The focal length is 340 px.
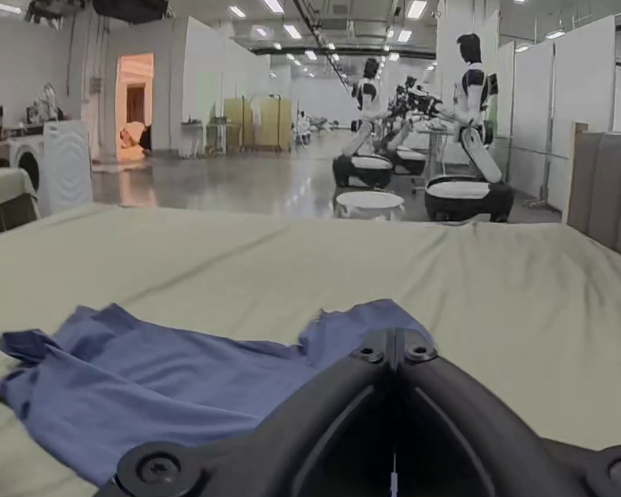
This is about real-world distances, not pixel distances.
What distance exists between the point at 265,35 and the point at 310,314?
9075 millimetres

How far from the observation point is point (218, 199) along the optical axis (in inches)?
151.25

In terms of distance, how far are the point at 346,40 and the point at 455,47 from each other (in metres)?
3.754

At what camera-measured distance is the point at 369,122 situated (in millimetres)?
3688

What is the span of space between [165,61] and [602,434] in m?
8.147

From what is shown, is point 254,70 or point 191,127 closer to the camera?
point 191,127

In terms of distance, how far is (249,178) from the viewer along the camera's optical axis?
505.7 centimetres

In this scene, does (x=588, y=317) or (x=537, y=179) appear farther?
(x=537, y=179)

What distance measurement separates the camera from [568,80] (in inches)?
84.50

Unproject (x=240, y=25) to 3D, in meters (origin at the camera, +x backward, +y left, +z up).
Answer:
(-7.639, 2.166, 5.625)

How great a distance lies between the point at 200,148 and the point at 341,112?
336.3 centimetres

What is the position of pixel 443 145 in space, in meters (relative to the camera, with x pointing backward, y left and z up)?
(-3.947, -1.664, 1.301)

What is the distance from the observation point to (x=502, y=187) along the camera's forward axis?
228.5cm

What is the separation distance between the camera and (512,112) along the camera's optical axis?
134.99 inches

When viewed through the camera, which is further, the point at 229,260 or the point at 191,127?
the point at 191,127

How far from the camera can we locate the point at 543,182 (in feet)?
9.230

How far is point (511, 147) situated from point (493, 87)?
1839 millimetres

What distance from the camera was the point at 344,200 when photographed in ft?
4.986

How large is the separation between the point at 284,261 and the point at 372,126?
3.344 metres

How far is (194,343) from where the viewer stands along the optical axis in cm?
49.3

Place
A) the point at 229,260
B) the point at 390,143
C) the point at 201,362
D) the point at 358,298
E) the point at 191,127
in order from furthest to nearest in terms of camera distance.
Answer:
1. the point at 191,127
2. the point at 390,143
3. the point at 229,260
4. the point at 358,298
5. the point at 201,362

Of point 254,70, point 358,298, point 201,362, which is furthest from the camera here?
point 254,70

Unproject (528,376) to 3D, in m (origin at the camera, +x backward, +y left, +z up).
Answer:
(-0.379, -0.278, -0.188)
